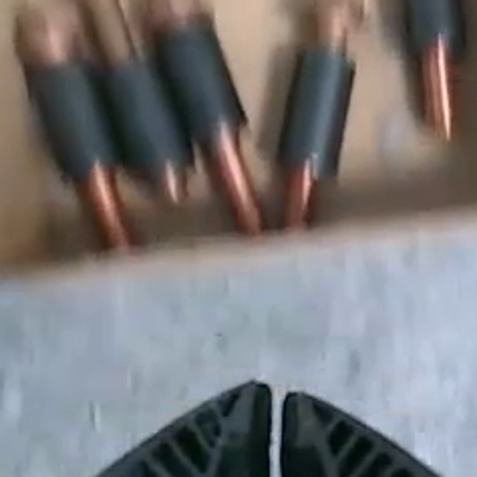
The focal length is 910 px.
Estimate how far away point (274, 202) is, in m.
0.26
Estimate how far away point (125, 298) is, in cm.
25.8
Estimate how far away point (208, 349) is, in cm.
25.6
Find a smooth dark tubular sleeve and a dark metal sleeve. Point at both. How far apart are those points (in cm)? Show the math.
Smooth dark tubular sleeve: pixel (321, 93), depth ≈ 24.5 cm
Dark metal sleeve: pixel (65, 99), depth ≈ 24.5 cm
Difference across the image ≈ 6.9 cm
Depth difference = 24.5 - 24.5 = 0.0 cm
Total distance = √(difference across the image² + depth difference²) = √(6.9² + 0.0²) = 6.9 cm
